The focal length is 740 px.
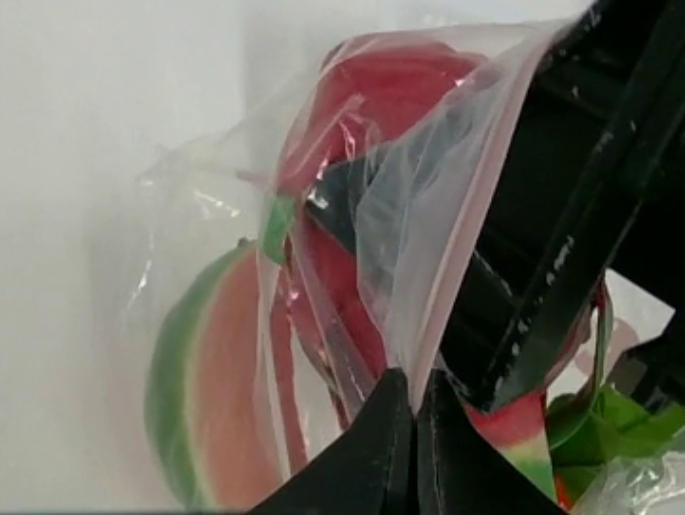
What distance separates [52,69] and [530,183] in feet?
1.18

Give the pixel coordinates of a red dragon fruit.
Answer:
(386,94)

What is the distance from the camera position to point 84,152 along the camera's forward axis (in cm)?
42.1

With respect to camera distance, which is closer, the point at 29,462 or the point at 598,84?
the point at 598,84

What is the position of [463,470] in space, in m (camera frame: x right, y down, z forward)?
(0.015, 0.026, 0.090)

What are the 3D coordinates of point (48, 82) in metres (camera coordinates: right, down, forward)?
(-0.161, -0.096, 0.427)

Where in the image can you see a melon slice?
(202, 396)

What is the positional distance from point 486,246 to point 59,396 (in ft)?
0.91

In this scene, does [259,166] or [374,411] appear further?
[259,166]

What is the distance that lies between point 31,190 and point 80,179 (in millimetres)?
27

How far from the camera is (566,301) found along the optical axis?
0.14m

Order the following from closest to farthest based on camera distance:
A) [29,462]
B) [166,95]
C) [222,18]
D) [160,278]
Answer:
1. [29,462]
2. [160,278]
3. [166,95]
4. [222,18]

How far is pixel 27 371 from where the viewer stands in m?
0.36

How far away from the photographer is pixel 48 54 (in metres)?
0.43

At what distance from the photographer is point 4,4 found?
432 mm

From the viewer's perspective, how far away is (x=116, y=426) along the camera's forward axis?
1.222ft

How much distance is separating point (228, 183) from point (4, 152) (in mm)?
124

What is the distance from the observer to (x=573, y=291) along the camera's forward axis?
0.453ft

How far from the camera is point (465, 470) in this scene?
9.0 centimetres
